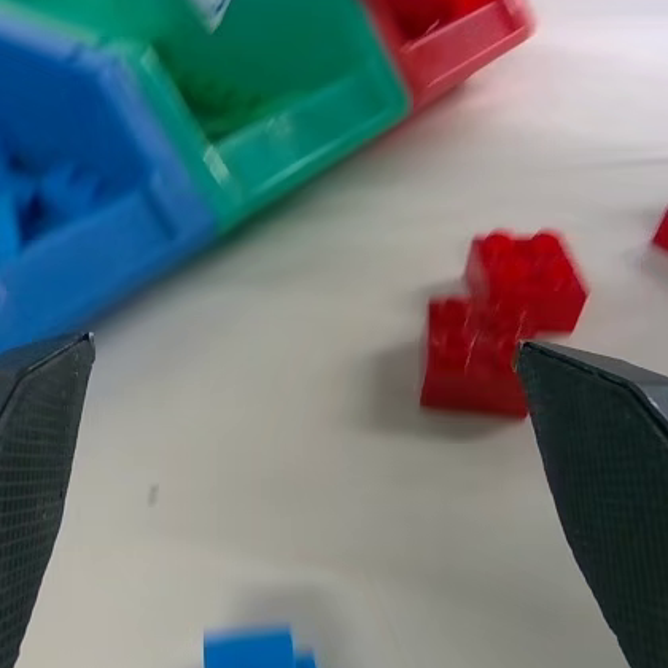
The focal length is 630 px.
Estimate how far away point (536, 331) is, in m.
0.21
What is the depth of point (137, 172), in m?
0.21
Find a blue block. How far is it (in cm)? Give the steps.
Location: (256, 665)
Opposite edges: (204, 661), (315, 661)
Apparent size = 315 - 204 = 111 px
Actual size ≈ 2.3 cm
Depth = focal length · actual size / apparent size = 630 · 2.3 / 111 = 13.1 cm
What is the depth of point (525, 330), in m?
0.19
